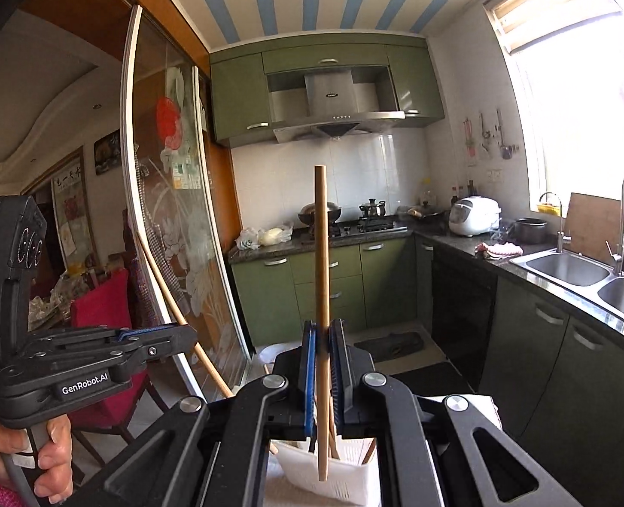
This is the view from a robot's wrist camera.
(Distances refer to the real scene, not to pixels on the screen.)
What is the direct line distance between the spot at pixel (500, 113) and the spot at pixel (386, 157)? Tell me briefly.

Somewhere around 43.6 inches.

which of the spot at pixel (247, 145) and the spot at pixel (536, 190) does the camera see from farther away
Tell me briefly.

The spot at pixel (247, 145), by depth.

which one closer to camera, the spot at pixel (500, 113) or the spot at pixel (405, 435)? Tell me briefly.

Should be the spot at pixel (405, 435).

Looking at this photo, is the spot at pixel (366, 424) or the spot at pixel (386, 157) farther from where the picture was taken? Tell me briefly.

the spot at pixel (386, 157)

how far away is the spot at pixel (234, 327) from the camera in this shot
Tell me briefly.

Maybe 67.1 inches.

